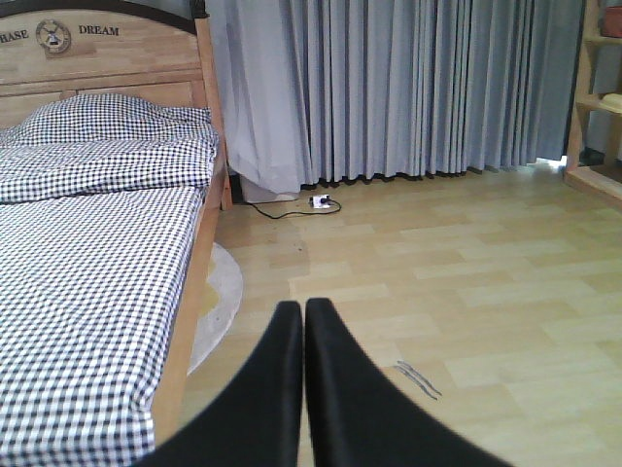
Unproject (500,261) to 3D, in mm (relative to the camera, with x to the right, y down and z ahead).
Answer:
(824, 205, 2018)

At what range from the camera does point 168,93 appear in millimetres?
2477

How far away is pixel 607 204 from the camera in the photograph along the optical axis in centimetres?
245.9

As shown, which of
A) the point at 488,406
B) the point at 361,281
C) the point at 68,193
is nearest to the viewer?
the point at 488,406

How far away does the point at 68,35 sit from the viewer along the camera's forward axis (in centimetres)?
234.1

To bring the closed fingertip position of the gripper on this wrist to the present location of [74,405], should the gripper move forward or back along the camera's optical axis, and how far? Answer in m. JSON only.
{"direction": "forward", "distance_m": 0.611}

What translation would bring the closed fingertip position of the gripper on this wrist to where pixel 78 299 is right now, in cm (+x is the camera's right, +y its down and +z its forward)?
(-43.6, 14.1, 83.1)

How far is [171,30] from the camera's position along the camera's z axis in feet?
7.798

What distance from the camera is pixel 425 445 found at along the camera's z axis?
0.063m

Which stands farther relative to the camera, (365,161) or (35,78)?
(365,161)

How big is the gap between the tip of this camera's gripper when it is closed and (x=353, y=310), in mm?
1588

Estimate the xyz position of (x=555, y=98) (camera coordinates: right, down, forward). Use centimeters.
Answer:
(151.4, -67.4, 291.1)

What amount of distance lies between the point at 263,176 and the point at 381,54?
955 millimetres

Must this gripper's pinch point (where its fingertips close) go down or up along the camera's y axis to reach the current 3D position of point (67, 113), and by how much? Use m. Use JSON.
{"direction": "up", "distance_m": 0.486}

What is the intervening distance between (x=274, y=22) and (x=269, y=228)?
107.8cm

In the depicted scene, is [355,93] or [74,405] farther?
[355,93]

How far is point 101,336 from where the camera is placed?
33.47 inches

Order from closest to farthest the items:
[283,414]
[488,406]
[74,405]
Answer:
1. [283,414]
2. [74,405]
3. [488,406]

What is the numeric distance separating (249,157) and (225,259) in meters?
0.799

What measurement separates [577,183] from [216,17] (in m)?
2.125

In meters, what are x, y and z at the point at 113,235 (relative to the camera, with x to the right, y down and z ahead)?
(-0.478, 0.061, 1.234)

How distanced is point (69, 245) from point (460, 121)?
7.711 feet

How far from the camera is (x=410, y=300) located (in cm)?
170.8

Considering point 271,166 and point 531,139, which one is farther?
point 531,139

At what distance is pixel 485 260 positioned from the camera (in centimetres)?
203.5

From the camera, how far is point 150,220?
1.322 meters

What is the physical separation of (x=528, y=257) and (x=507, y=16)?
1.451 meters
